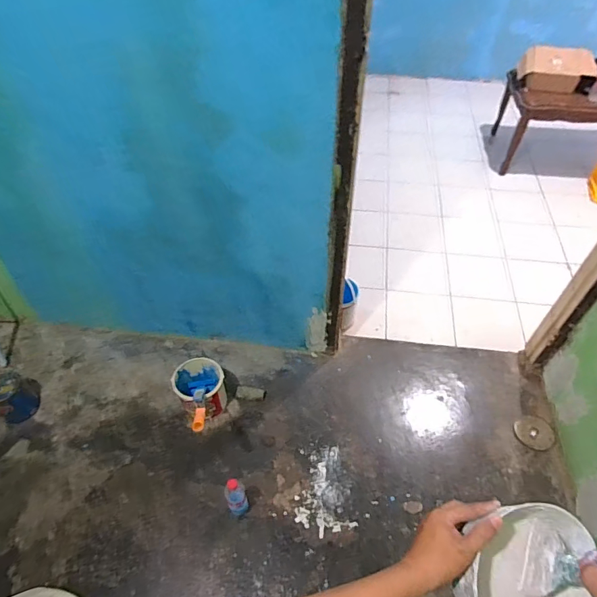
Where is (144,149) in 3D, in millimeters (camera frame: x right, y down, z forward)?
(-454, -431, 1314)

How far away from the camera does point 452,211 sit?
99.15 inches

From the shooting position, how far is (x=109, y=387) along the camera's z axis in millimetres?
1691

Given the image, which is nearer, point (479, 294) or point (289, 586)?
point (289, 586)

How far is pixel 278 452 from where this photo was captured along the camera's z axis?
156.1cm

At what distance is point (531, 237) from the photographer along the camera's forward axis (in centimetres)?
242.6

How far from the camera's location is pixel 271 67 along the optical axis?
3.678 feet

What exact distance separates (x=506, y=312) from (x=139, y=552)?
1.859 metres

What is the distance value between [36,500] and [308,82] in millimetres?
1595

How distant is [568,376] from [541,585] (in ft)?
4.152

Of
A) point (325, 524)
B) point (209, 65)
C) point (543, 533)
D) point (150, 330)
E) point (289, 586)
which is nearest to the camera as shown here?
point (543, 533)

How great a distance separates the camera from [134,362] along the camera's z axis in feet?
5.837

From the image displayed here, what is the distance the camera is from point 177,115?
1.229m

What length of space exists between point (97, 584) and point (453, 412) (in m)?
1.397

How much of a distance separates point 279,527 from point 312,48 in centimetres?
140.9

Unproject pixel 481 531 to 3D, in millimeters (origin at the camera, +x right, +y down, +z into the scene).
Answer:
(214, 274, 471)

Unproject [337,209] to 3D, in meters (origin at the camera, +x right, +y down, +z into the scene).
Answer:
(0.117, -0.261, 1.311)

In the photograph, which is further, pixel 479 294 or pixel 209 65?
pixel 479 294

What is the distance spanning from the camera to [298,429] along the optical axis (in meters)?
1.633

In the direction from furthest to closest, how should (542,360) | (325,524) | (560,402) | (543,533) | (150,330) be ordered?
(150,330)
(542,360)
(560,402)
(325,524)
(543,533)

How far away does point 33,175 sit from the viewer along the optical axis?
1.430m
